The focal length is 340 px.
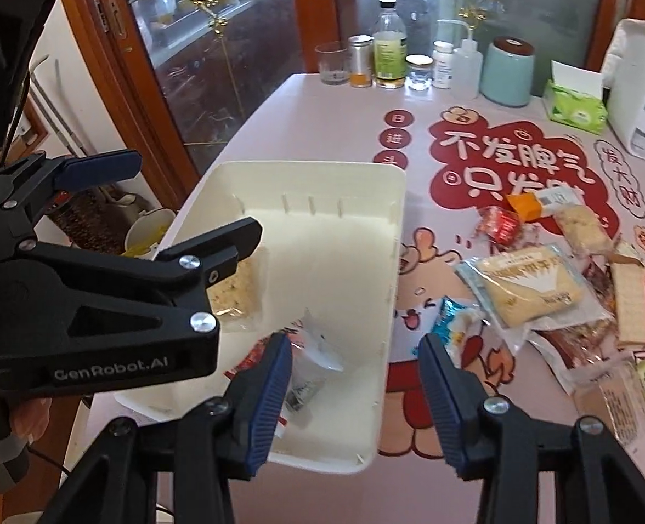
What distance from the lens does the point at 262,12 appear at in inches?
25.96

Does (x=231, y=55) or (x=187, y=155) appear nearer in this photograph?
(x=231, y=55)

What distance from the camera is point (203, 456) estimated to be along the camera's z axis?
65 millimetres

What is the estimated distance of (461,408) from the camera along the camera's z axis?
0.259 feet

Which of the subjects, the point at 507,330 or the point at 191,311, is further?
the point at 507,330

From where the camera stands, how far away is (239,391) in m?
0.09

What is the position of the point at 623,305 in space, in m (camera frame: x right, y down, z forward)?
(0.364, 0.057, 0.283)

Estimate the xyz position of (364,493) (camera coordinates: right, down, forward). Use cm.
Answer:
(3.3, 21.2, 25.4)

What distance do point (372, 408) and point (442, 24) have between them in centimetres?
73.0

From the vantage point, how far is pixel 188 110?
98.8cm

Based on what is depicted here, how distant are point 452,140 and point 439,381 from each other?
1.697 ft

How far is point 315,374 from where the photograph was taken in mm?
282

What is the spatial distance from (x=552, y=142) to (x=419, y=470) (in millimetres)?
583

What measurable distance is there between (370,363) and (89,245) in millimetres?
1311

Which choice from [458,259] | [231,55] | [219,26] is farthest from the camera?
[231,55]

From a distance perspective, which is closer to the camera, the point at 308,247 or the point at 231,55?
the point at 308,247

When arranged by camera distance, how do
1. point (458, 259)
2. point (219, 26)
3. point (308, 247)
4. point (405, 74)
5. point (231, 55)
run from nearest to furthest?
point (458, 259), point (308, 247), point (405, 74), point (219, 26), point (231, 55)

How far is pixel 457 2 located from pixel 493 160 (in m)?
0.39

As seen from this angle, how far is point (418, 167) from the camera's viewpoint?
0.48 meters

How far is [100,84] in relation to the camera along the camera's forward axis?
852 mm

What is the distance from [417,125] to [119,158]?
1.683 ft

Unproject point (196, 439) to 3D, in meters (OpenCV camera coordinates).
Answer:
(-0.032, 0.043, 0.070)

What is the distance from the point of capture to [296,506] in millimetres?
253
